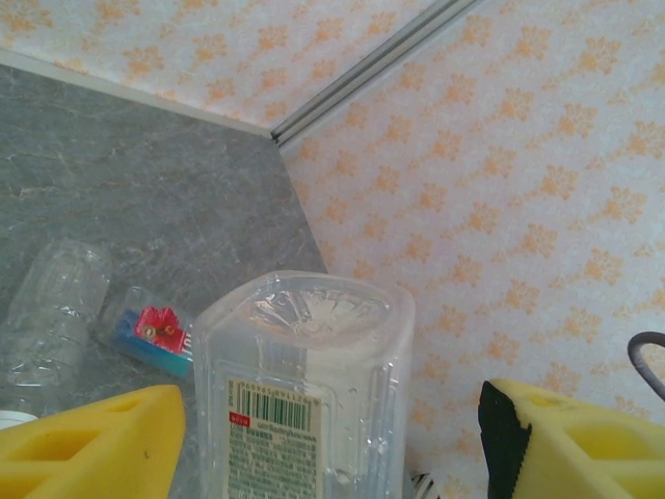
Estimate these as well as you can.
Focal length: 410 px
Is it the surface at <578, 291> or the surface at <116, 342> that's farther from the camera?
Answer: the surface at <578, 291>
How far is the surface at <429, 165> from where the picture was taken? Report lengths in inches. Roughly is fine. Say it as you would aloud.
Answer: twenty-nine inches
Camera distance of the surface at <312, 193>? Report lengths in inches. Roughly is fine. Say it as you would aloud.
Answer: thirty-four inches
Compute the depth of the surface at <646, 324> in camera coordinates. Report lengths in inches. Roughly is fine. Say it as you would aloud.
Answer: twenty-three inches
